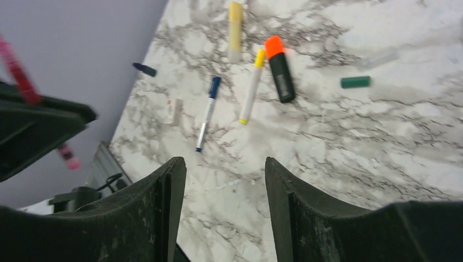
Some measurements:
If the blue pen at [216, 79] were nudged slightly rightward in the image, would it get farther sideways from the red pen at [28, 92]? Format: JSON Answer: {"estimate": "yes"}
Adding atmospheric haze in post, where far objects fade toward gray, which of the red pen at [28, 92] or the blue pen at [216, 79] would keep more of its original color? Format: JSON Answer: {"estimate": "the red pen"}
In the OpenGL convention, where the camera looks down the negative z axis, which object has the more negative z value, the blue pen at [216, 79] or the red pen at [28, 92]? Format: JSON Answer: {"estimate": "the blue pen"}
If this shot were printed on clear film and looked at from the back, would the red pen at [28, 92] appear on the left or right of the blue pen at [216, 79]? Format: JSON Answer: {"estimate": "right"}
